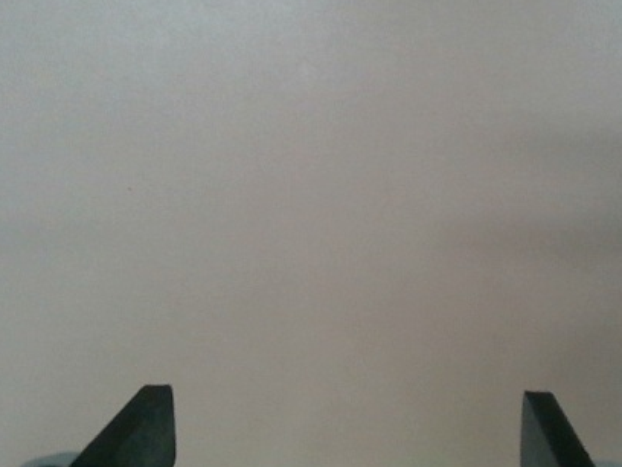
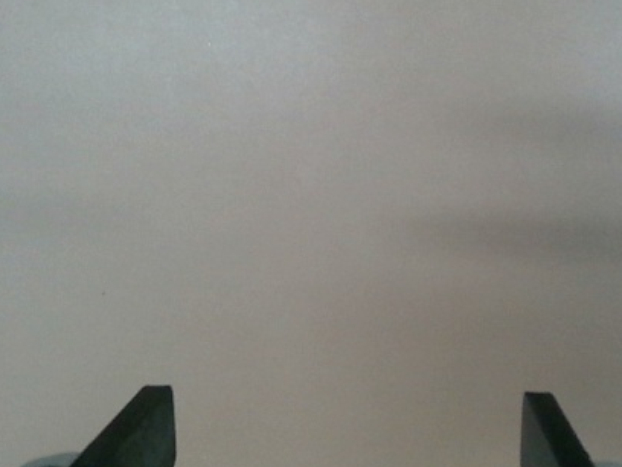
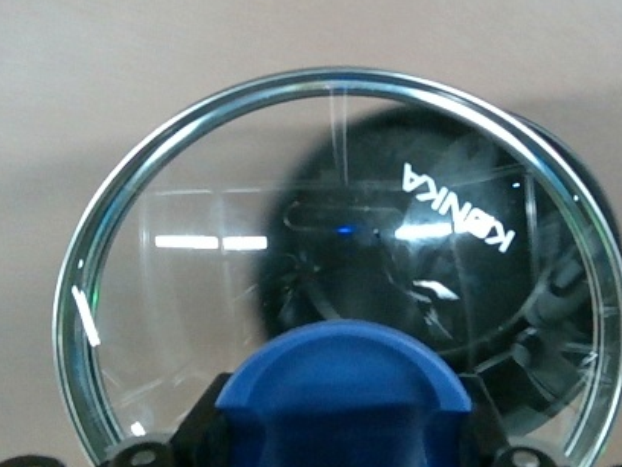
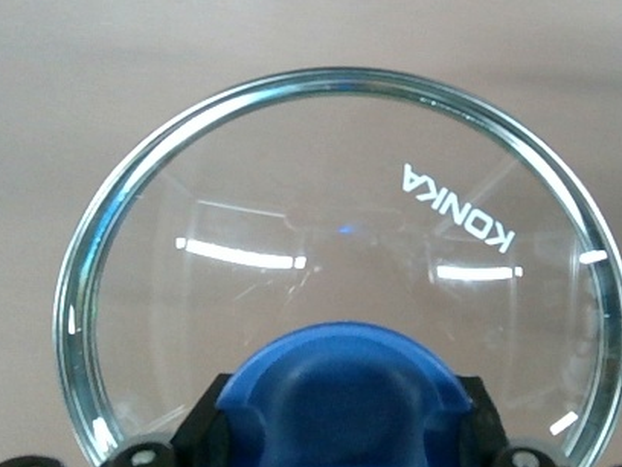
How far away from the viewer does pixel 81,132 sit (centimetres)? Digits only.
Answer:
43.8
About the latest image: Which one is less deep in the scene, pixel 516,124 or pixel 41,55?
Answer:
pixel 516,124
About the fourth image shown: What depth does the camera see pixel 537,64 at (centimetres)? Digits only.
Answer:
36.6
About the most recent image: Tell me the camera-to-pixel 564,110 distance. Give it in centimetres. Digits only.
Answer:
37.3
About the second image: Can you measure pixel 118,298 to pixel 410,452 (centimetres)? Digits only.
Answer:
32.5
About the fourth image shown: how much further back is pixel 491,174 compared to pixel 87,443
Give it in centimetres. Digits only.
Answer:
14.8
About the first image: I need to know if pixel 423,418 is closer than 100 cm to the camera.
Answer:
yes
